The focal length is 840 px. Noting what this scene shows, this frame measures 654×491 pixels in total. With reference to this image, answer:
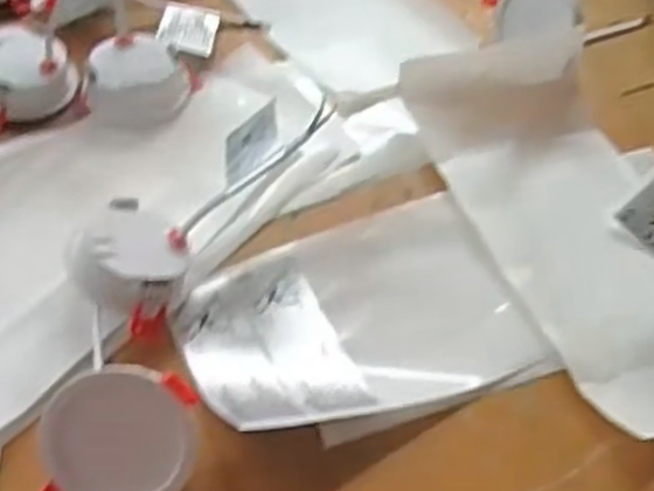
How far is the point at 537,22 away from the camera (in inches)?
22.63

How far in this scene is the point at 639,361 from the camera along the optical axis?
1.567ft

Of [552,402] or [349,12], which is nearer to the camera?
[552,402]

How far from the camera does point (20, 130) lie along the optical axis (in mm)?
554

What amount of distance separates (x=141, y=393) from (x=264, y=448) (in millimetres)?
74

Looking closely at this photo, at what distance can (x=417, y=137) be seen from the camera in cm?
56.9

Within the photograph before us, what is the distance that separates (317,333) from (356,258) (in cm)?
5.9

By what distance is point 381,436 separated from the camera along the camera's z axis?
44.7cm

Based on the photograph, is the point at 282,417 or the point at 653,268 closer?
the point at 282,417

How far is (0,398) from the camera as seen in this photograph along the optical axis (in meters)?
0.442

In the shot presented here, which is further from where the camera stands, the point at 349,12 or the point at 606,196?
the point at 349,12

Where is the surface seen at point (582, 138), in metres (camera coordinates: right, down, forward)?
(0.176, -0.074, 0.583)

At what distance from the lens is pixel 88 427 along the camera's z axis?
1.287ft

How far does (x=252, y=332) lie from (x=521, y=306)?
159 mm

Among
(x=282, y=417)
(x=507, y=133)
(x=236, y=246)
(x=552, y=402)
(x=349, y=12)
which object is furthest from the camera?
(x=349, y=12)

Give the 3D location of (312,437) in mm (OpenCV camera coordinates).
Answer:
(-8, 99, 439)

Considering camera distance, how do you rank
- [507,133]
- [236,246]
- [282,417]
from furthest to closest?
[507,133], [236,246], [282,417]

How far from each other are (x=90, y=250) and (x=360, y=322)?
156 mm

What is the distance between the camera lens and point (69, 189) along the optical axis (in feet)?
1.761

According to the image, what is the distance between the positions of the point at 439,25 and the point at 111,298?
1.064 feet

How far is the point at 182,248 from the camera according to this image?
48.3cm

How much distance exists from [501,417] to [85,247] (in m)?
0.242

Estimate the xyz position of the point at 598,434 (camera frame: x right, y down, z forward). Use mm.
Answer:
(146, 101, 456)
